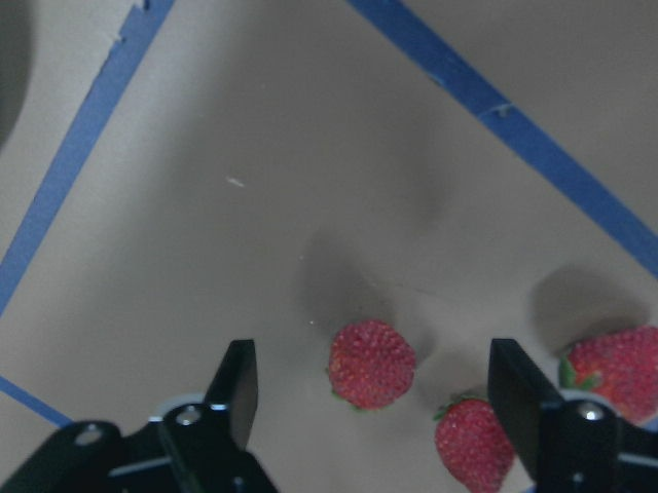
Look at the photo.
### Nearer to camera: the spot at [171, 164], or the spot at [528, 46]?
The spot at [528, 46].

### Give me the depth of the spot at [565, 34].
13.4 cm.

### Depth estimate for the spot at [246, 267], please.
18.1 cm.

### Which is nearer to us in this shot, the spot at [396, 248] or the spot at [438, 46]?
The spot at [438, 46].

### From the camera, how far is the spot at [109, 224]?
18.0 cm.

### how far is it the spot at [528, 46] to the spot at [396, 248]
7.4 cm.

